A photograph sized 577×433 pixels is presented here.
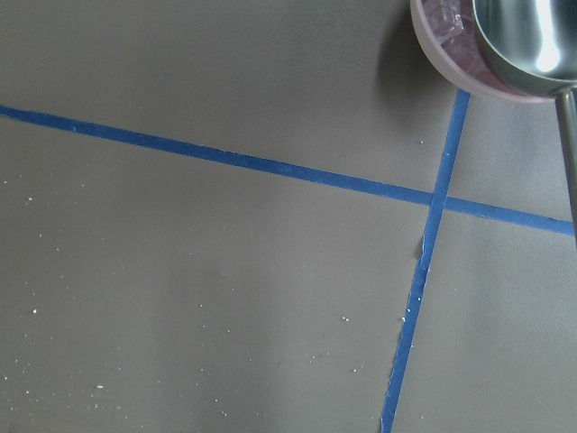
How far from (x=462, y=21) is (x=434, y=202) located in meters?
0.131

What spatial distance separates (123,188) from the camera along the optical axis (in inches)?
12.94

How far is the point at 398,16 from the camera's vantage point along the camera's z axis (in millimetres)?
313

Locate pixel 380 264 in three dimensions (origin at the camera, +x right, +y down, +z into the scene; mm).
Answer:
(71, 39, 324)

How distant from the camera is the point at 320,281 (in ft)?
1.073

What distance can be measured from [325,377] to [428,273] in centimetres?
11.5

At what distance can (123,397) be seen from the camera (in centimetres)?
33.9

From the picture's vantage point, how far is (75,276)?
0.335 meters

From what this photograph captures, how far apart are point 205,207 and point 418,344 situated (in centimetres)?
19.9

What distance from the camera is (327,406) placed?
1.092 ft

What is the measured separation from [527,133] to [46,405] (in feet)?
1.443

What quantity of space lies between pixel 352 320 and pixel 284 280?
0.202 feet

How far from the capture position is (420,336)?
12.86 inches

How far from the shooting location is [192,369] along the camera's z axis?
33.5 centimetres

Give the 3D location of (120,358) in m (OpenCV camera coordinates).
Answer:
(-0.137, 0.116, 0.337)

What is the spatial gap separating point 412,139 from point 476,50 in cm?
9.1

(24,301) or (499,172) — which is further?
(24,301)

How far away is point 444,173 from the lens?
0.318 metres

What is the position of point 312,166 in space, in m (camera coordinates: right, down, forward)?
(0.018, -0.038, 0.322)
